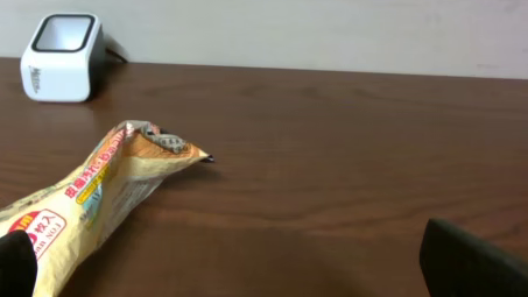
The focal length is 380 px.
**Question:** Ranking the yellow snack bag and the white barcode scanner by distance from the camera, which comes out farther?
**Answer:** The white barcode scanner

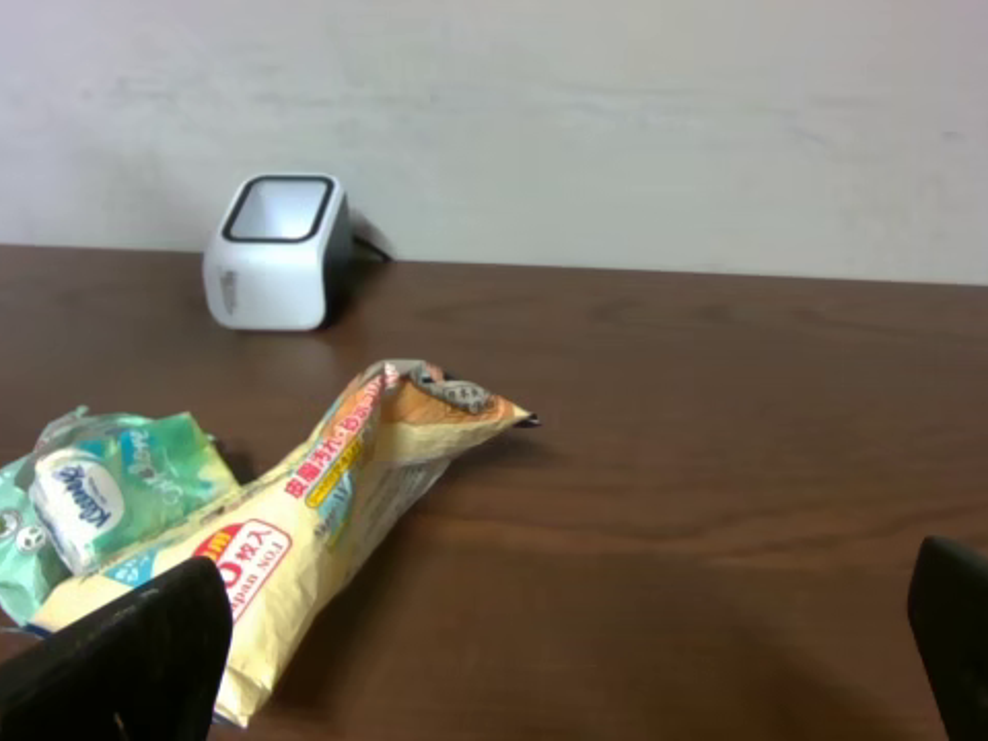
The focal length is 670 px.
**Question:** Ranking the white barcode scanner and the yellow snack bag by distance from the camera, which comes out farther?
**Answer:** The white barcode scanner

